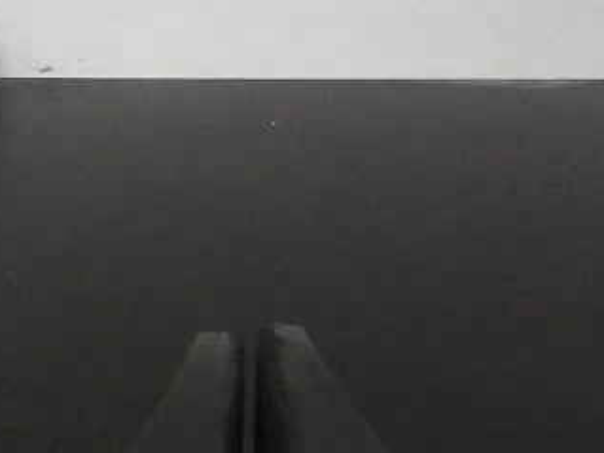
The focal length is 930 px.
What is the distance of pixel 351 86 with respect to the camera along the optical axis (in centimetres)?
84.3

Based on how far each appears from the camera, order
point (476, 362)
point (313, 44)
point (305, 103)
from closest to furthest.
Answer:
1. point (476, 362)
2. point (305, 103)
3. point (313, 44)

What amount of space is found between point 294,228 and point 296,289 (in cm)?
7.4

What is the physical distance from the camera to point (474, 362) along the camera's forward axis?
458mm

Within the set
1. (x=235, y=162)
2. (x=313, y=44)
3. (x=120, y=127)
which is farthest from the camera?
(x=313, y=44)

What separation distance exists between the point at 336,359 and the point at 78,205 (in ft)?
0.787

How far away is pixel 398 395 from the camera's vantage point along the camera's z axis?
1.424 feet

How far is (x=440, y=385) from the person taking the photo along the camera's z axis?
1.450ft

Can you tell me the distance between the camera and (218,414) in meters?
0.094

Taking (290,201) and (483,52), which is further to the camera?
(483,52)

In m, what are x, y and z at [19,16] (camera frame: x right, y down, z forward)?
(-0.266, -0.198, 0.853)

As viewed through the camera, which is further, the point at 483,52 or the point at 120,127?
the point at 483,52

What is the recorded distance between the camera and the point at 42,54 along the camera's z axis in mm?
869

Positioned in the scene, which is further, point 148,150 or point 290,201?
point 148,150

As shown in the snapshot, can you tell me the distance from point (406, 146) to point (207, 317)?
28.0 cm

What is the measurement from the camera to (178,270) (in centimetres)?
53.7

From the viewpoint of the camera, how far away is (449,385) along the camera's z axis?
44.2 centimetres

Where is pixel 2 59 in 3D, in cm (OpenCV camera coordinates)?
(-28.8, -16.0, 87.2)

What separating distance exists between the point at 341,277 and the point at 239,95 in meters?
0.335

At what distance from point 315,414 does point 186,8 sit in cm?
79.1

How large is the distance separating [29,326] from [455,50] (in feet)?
1.719

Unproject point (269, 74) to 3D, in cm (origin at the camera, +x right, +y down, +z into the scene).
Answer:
(-3.1, -14.4, 87.3)

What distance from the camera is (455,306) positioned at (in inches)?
19.89
